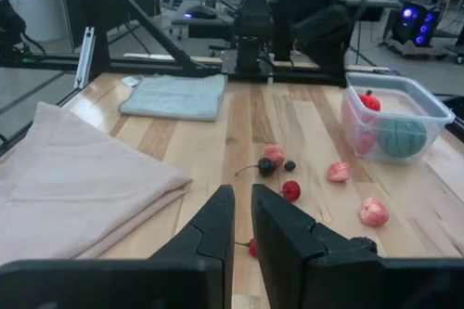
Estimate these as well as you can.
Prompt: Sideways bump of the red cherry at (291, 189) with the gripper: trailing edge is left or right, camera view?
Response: Left.

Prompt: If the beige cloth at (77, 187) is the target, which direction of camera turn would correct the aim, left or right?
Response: Left.

